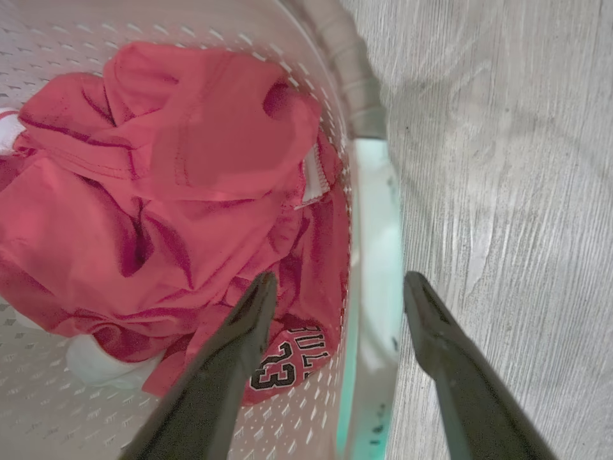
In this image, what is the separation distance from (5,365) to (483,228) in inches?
13.23

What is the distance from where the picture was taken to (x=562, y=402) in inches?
9.03

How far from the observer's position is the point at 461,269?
0.231 metres

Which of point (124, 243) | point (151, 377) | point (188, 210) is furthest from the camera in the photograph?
point (151, 377)

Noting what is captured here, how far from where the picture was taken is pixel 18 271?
0.201 metres

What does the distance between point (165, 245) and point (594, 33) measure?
307mm

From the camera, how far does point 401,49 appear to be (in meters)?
0.216

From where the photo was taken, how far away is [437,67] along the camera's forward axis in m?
0.213

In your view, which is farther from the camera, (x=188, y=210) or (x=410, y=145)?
(x=410, y=145)

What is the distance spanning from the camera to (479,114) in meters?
0.212

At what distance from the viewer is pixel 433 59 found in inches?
8.38

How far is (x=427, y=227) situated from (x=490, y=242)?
1.88 inches

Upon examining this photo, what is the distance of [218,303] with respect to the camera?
7.58 inches

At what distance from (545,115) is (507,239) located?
0.091 metres

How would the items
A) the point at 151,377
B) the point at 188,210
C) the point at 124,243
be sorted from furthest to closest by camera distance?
the point at 151,377, the point at 124,243, the point at 188,210

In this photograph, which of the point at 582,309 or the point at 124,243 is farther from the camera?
the point at 582,309

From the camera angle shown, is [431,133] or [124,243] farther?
[431,133]

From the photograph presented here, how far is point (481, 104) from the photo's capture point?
21.1 centimetres

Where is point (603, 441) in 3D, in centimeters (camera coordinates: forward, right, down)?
(22.8, 24.5, 17.6)

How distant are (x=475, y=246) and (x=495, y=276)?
0.028m

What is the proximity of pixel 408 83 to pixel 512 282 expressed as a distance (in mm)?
168

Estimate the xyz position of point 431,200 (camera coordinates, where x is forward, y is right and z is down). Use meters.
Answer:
(0.229, 0.094, -0.022)

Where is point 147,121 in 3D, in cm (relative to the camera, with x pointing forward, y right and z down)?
(16.6, -8.1, -5.5)
